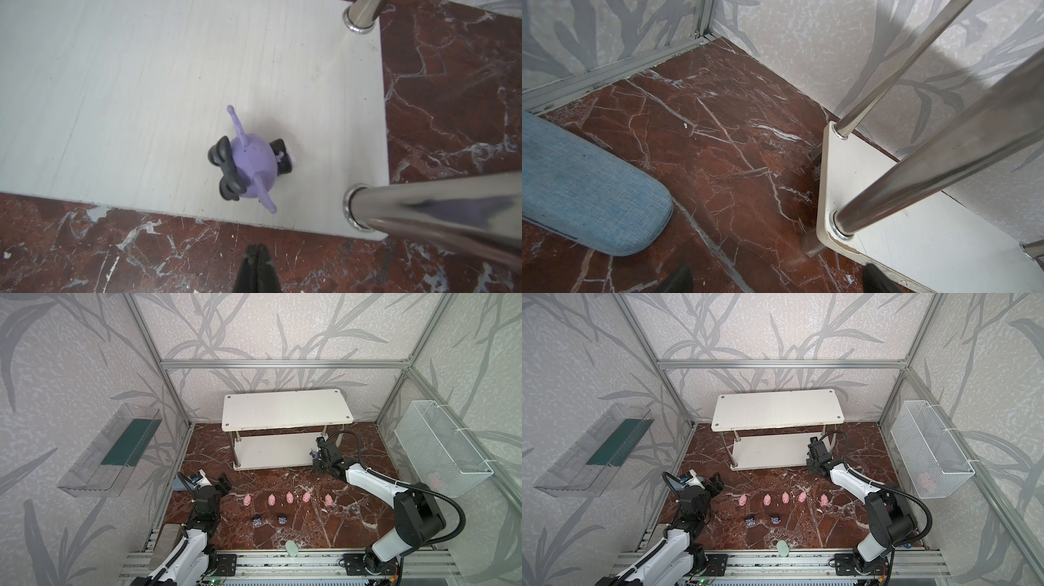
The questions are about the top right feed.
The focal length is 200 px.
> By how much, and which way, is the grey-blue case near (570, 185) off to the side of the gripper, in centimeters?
From here, 14.8 centimeters to the left.
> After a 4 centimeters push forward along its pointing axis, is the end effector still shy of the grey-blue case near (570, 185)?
yes
